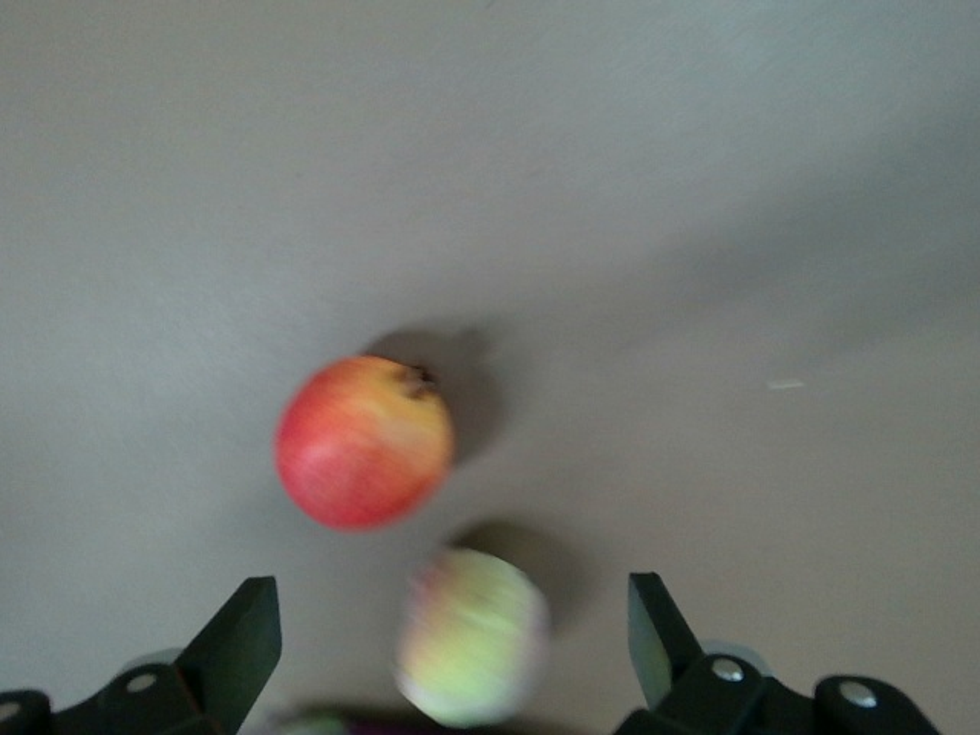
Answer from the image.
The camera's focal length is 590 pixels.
Input: width of the red fruit?
a) 7.7 cm b) 11.0 cm c) 15.8 cm
Output: a
